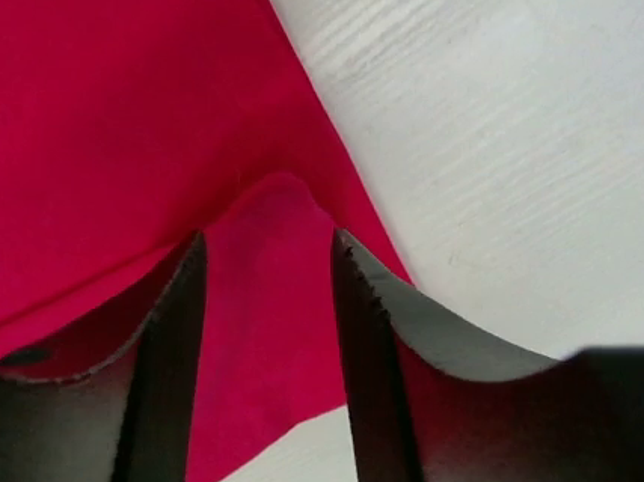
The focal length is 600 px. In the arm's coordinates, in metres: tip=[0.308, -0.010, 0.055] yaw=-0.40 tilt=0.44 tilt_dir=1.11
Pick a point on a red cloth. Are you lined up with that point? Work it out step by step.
Red cloth: at (41, 68)
Where the gripper would land: (267, 154)
Error right in the image: about -0.068 m
Error up in the image: about 0.030 m
Image right, in the arm's axes = (cos(yaw), sin(yaw)) = (cos(-0.40), sin(-0.40)) = (0.921, -0.389)
Image up, in the arm's axes = (-sin(yaw), cos(yaw)) = (0.389, 0.921)
Move = error right * image right + error up * image up = -0.068 * (0.921, -0.389) + 0.030 * (0.389, 0.921) = (-0.051, 0.054) m
Goal = tip + move = (0.308, -0.010) + (-0.051, 0.054) = (0.257, 0.044) m
Length of the move = sqrt((-0.051)^2 + 0.054^2) = 0.074 m
Lined up (within 0.02 m)? 0.074 >= 0.02, so no
